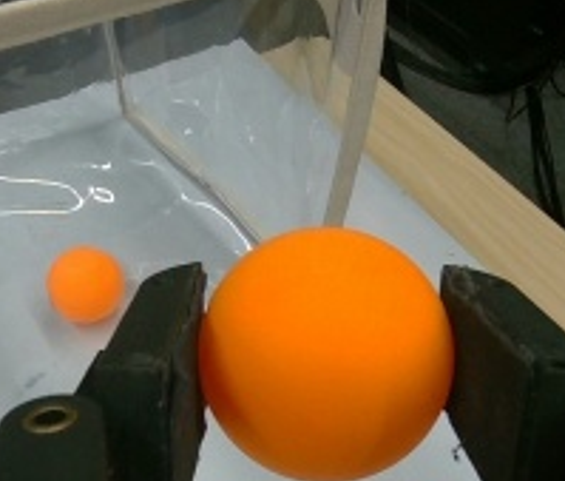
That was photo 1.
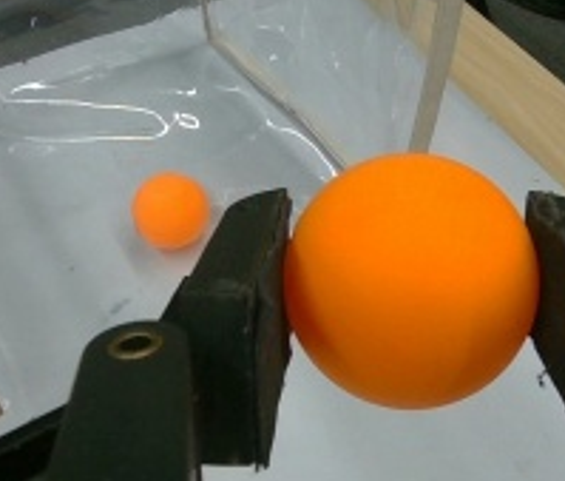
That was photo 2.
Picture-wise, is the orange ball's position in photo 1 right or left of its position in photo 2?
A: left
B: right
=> A
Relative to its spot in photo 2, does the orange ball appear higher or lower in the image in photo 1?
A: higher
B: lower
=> B
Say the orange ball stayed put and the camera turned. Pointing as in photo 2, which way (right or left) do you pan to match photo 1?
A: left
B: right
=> B
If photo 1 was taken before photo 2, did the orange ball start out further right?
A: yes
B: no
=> B
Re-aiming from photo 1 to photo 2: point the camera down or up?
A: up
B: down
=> B
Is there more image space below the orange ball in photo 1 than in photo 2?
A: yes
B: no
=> B
